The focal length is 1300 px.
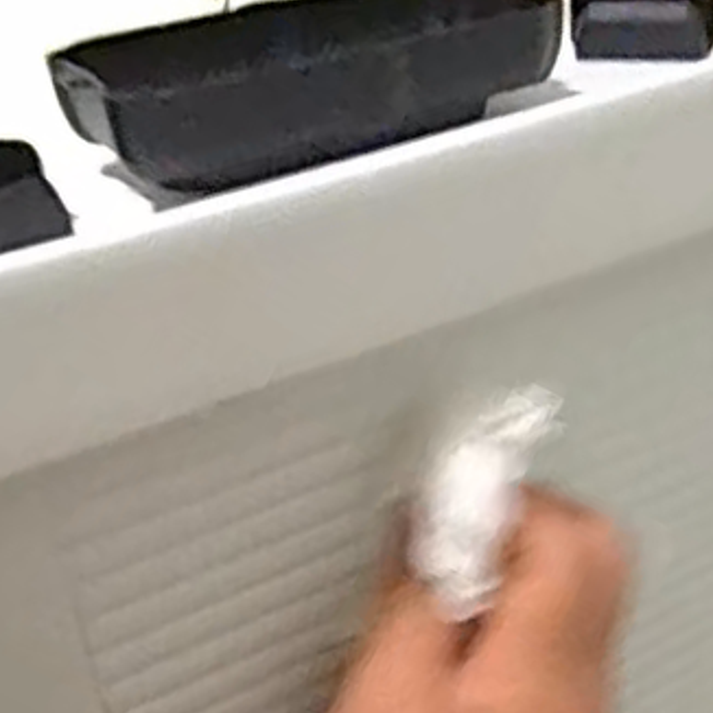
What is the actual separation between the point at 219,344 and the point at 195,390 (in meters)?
0.010

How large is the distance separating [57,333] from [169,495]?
70mm

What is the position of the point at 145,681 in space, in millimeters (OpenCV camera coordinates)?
(-51, 78, 313)

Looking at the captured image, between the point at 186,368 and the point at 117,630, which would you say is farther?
the point at 117,630

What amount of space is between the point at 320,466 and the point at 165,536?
4.0cm

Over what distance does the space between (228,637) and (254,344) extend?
0.094m

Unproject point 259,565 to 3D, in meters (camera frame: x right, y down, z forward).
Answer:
(-0.024, 0.051, 0.317)

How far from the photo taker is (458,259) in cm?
27.8

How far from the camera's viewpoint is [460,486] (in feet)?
0.986

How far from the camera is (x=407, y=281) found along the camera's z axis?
27.3 centimetres

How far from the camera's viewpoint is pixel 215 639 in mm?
318

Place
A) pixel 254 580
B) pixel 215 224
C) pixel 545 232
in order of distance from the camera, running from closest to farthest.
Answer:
pixel 215 224
pixel 545 232
pixel 254 580

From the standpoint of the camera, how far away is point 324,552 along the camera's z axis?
324mm

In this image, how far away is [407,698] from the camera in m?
0.303

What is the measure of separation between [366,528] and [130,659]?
0.065 metres

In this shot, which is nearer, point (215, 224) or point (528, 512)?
point (215, 224)

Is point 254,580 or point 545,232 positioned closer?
point 545,232

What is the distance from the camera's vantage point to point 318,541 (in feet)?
1.057

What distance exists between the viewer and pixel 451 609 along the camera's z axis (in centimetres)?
30.4

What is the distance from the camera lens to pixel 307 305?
263mm

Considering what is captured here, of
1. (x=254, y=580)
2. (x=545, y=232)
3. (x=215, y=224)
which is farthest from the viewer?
(x=254, y=580)

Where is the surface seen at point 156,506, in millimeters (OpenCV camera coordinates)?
(-45, 34, 297)

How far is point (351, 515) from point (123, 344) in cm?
9.7
